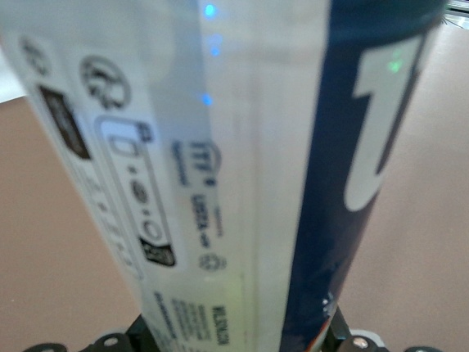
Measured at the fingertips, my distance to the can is 132mm.
